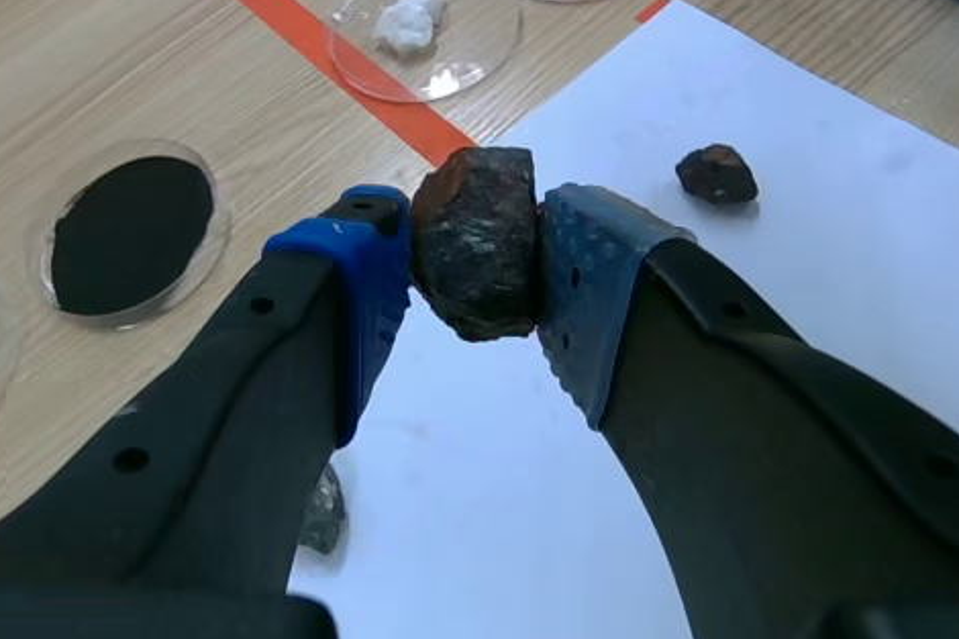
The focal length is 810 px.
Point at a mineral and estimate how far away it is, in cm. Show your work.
Location: (478, 241)
Endpoints: (413, 244), (537, 244)
Span in the image = 537 - 413 = 124 px
Real span: about 2.2 cm
Depth = focal length * real span / span in the image = 810 * 2.2 / 124 = 14.4 cm
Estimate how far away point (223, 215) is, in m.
0.339
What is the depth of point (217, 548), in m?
0.081
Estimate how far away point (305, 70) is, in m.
0.376
